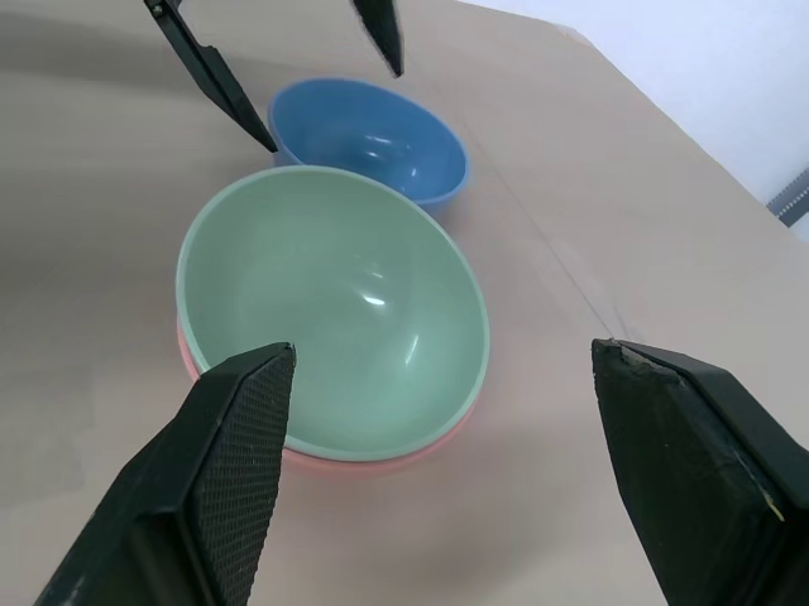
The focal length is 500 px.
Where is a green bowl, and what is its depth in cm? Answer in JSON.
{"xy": [312, 258], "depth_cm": 24.9}
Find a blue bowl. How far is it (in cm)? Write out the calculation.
Position in the image: (349, 125)
Edges: (269, 107), (468, 170)
Span in the image = √((468 - 269)² + (170 - 107)²) = 209 px
Real span ≈ 12.9 cm
Distance from the camera = focal length × real span / span in the image = 500 × 12.9 / 209 = 30.9 cm
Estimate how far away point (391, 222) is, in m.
0.250
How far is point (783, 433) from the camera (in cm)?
6.2
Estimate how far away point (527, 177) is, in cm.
43.9
